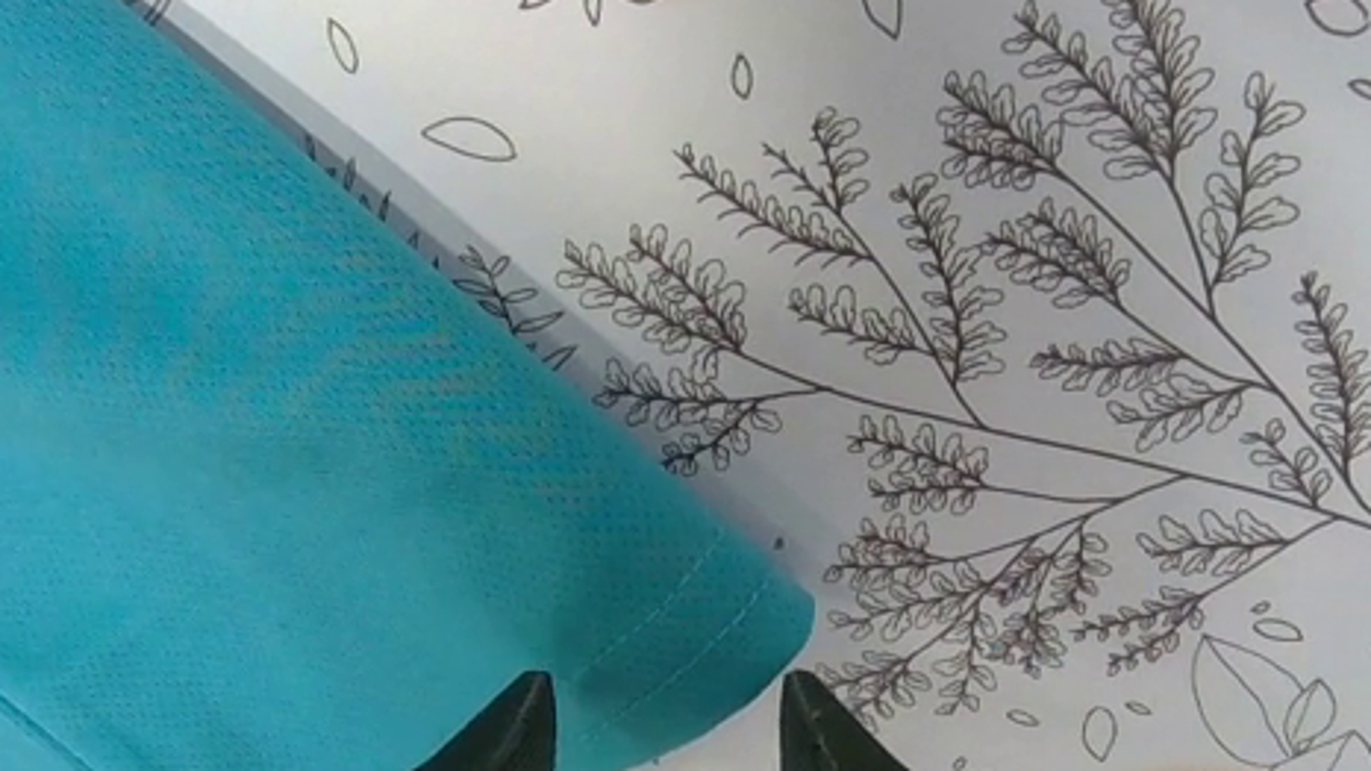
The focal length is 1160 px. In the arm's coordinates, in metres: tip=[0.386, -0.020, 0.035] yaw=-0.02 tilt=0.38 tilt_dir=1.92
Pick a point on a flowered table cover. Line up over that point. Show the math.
Flowered table cover: at (1090, 231)
Spot straight below the gripper: (684, 616)
Offset right in the image ≈ 0.047 m
Offset up in the image ≈ 0.056 m
Image right, in the arm's axes = (cos(yaw), sin(yaw)) = (cos(-0.02), sin(-0.02)) = (1.000, -0.020)
Image up, in the arm's axes = (-sin(yaw), cos(yaw)) = (0.020, 1.000)
Move = offset right * image right + offset up * image up = 0.047 * (1.000, -0.020) + 0.056 * (0.020, 1.000) = (0.048, 0.055) m
Target = tip + move = (0.386, -0.020) + (0.048, 0.055) = (0.434, 0.035) m
Length of the move = sqrt(0.048^2 + 0.055^2) = 0.073 m
Lined up before the move (within 0.02 m)? 0.073 >= 0.02, so no
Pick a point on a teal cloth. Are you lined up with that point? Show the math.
Teal cloth: at (154, 510)
Spot straight below the gripper: (684, 616)
Offset right in the image ≈ -0.081 m
Offset up in the image ≈ 0.009 m
Image right, in the arm's axes = (cos(yaw), sin(yaw)) = (cos(-0.02), sin(-0.02)) = (1.000, -0.020)
Image up, in the arm's axes = (-sin(yaw), cos(yaw)) = (0.020, 1.000)
Move = offset right * image right + offset up * image up = -0.081 * (1.000, -0.020) + 0.009 * (0.020, 1.000) = (-0.081, 0.011) m
Target = tip + move = (0.386, -0.020) + (-0.081, 0.011) = (0.305, -0.009) m
Length of the move = sqrt((-0.081)^2 + 0.011^2) = 0.082 m
Lined up (within 0.02 m)? 0.082 >= 0.02, so no
